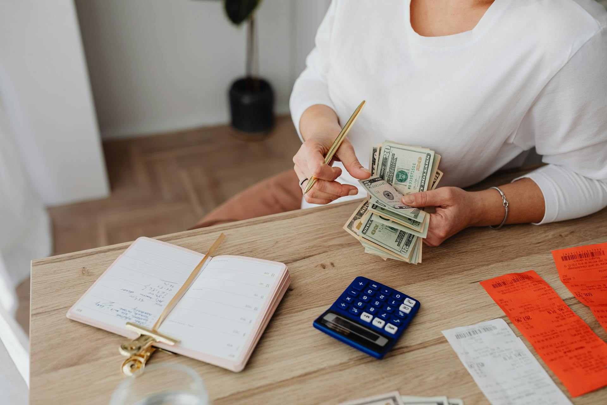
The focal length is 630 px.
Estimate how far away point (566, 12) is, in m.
0.74
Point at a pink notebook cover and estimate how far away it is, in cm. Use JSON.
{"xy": [187, 352], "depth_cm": 61.4}
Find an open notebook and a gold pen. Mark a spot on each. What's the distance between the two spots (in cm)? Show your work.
Open notebook: at (198, 312), depth ≈ 64.8 cm
Gold pen: at (337, 141), depth ≈ 77.0 cm
Offset in the image plane ≈ 24.1 cm
Depth offset = 77.0 − 64.8 = 12.2 cm
Straight-line distance = √(offset in the image plane² + depth offset²) = √(24.1² + 12.2²) = 27.0 cm
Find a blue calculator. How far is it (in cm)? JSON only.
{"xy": [368, 316], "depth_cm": 65.3}
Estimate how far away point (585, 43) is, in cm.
72.4
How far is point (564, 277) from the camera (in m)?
0.73
